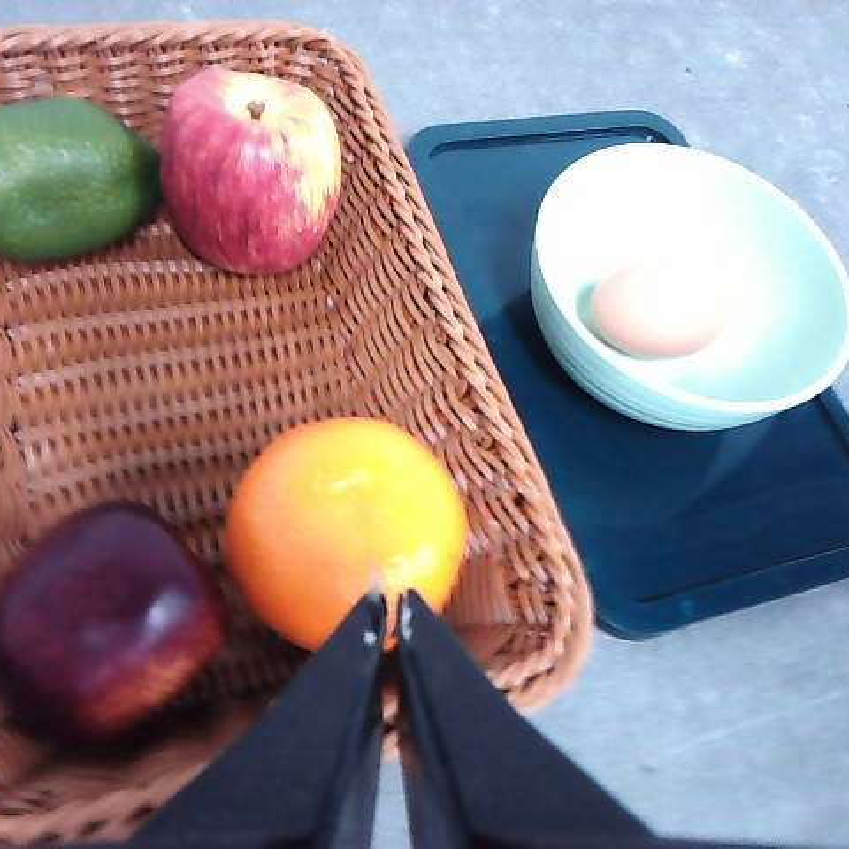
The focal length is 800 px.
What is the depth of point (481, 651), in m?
0.252
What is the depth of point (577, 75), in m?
0.475
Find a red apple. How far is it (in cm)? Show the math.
Position in the image: (252, 168)
Edge pixels: (250, 73), (250, 273)
Size in pixels = 273 − 73 = 200 px
True size ≈ 7.7 cm
Distance = focal length × true size / size in pixels = 800 × 7.7 / 200 = 30.8 cm
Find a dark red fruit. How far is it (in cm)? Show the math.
Position in the image: (101, 616)
Edge pixels: (33, 545), (167, 701)
Size in pixels = √((167 − 33)² + (701 − 545)²) = 206 px
True size ≈ 5.7 cm
Distance = focal length × true size / size in pixels = 800 × 5.7 / 206 = 22.1 cm
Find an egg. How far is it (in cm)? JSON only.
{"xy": [658, 310], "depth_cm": 37.2}
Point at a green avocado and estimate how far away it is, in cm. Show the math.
Position in the image: (43, 175)
Edge pixels: (35, 99), (51, 259)
Size in pixels = √((51 − 35)² + (259 − 99)²) = 161 px
True size ≈ 5.8 cm
Distance = focal length × true size / size in pixels = 800 × 5.8 / 161 = 28.8 cm
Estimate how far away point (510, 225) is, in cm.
40.6
